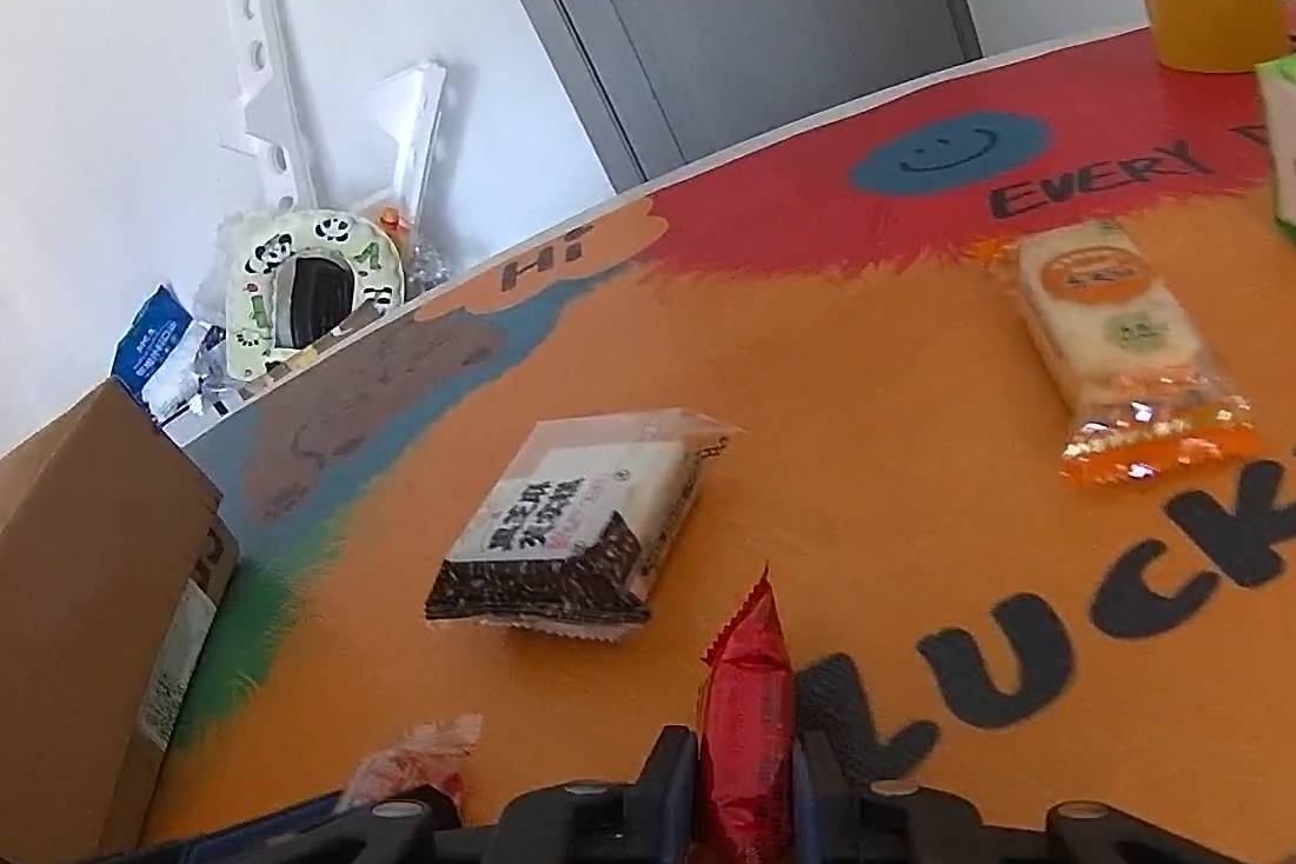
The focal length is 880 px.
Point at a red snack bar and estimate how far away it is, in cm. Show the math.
Position in the image: (746, 765)
Edges: (698, 741), (792, 749)
Apparent span = √((792 - 698)² + (749 - 741)²) = 94 px
Actual span ≈ 1.5 cm
Distance from the camera = focal length × actual span / apparent span = 880 × 1.5 / 94 = 14.0 cm
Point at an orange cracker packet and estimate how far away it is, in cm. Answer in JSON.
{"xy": [1123, 347], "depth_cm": 19.1}
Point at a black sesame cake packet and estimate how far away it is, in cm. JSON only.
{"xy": [576, 530], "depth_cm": 20.5}
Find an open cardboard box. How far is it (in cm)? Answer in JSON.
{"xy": [34, 612], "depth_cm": 21.4}
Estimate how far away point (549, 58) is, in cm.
158.6
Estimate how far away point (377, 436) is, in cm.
37.3
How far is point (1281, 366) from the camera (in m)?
0.198
